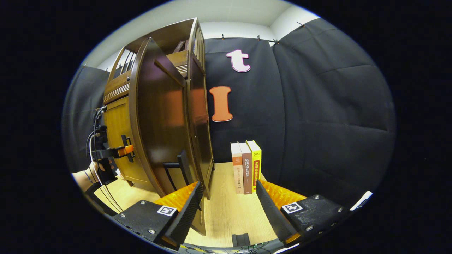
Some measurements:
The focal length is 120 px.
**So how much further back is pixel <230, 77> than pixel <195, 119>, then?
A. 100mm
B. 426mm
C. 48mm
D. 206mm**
B.

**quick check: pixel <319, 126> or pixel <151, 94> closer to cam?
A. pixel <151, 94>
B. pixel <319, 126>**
A.

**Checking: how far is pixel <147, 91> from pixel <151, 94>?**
16mm.

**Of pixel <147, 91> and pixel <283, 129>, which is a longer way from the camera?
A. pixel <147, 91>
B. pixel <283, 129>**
B.

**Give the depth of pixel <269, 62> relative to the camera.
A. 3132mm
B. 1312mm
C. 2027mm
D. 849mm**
D.

